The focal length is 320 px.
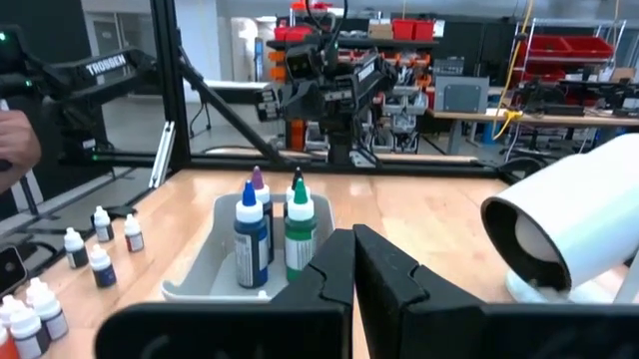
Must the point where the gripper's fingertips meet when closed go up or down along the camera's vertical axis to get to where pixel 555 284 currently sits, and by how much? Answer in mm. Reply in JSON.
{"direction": "down", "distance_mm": 77}

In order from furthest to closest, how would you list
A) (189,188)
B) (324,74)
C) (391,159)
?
(391,159) → (189,188) → (324,74)

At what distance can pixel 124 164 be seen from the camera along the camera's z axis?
733 mm

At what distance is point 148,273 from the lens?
0.377 meters

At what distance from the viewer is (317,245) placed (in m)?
0.362

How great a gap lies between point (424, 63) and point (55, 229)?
8.321 feet

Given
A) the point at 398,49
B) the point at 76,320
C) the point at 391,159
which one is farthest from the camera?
the point at 398,49

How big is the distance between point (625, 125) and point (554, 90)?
517mm

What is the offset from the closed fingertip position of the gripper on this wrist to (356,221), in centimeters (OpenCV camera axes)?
(4.6, 4.7, 40.2)

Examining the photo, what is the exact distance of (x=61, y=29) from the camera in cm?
235.0

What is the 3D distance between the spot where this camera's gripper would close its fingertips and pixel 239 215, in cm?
23.6

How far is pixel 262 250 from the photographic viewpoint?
0.342m

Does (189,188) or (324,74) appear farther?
(189,188)

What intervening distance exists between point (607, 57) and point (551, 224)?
4428mm

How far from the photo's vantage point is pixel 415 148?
2.301 metres

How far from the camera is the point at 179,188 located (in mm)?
620

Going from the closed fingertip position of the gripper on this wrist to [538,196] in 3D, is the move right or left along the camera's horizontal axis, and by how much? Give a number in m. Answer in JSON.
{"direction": "right", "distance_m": 0.182}

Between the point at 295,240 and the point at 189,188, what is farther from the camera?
the point at 189,188

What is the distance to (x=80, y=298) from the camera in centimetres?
33.4

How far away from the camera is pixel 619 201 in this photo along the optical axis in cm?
26.8

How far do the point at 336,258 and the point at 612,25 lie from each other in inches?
216.17

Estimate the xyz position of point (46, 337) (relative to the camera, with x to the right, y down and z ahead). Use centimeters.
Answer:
(-23.8, 13.6, 27.7)

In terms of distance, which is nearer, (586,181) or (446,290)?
(446,290)

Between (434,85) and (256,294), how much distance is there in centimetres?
211.6

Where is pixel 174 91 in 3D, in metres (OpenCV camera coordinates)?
(-0.304, -0.185, 0.666)

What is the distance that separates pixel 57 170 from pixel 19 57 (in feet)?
7.362

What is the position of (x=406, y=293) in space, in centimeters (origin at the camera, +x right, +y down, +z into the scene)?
(1.6, 2.2, 6.2)
